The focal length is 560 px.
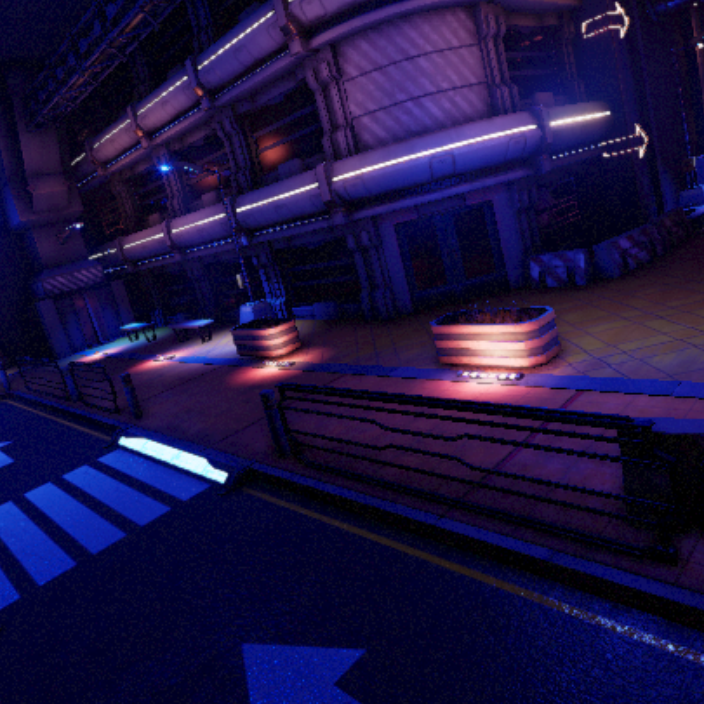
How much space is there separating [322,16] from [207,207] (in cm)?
844

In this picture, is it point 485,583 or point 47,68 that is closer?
point 485,583

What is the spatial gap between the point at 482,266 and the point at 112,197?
20412 millimetres

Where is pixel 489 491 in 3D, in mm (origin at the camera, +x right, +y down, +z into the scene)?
(1504, 1510, 6465)

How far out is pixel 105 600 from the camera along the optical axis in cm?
647

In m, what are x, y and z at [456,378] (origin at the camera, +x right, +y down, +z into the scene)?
(1.82, 0.41, 10.12)

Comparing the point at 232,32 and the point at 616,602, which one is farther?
the point at 232,32

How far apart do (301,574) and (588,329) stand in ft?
25.0

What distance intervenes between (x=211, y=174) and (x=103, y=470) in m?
13.6

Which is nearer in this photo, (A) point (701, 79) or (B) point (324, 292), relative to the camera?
(B) point (324, 292)

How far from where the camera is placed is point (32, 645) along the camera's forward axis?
599 cm

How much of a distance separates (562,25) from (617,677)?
18.9 m

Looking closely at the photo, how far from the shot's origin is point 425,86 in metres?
14.1

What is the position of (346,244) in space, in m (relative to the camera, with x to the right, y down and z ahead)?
(-0.21, -3.42, 17.08)

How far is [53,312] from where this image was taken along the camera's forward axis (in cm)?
2466

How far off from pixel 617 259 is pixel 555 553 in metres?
11.3

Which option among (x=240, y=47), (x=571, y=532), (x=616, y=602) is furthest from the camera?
(x=240, y=47)

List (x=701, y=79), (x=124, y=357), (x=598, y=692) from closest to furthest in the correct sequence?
(x=598, y=692) → (x=124, y=357) → (x=701, y=79)

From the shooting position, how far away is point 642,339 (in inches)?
387

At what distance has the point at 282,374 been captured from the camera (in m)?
13.2

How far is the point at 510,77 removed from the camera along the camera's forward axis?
628 inches

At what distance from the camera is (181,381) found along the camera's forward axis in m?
15.0

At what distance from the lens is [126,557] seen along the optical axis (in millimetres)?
7280
